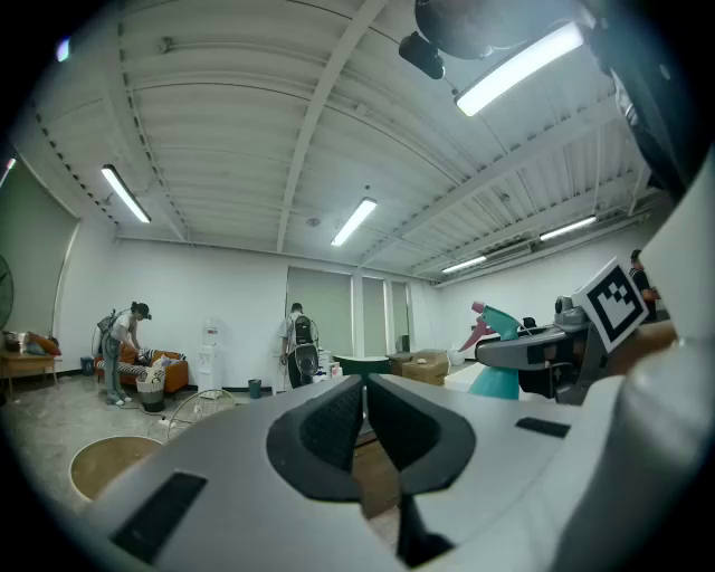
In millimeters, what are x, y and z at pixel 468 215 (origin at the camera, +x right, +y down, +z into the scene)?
(1736, -1156, 2273)

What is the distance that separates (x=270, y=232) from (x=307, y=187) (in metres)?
1.32

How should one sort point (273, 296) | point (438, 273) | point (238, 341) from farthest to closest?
point (438, 273)
point (273, 296)
point (238, 341)

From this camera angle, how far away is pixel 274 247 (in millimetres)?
2987

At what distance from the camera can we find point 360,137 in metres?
1.24

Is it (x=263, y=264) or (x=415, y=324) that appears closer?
(x=263, y=264)

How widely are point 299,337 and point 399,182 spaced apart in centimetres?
234.2

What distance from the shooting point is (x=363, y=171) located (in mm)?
1623

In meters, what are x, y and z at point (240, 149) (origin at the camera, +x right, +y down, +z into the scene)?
(-1.152, -1.358, 1.161)

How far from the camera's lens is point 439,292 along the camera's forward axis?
5282 mm

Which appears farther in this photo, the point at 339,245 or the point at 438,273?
the point at 438,273

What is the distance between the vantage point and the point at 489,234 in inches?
107.33

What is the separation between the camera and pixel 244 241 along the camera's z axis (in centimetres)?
273.0

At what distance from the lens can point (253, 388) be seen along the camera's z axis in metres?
2.19

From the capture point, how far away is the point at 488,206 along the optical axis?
2.01m

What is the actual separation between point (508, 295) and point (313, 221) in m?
4.65

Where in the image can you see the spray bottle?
(495, 383)

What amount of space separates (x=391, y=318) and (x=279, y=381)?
2.89 meters
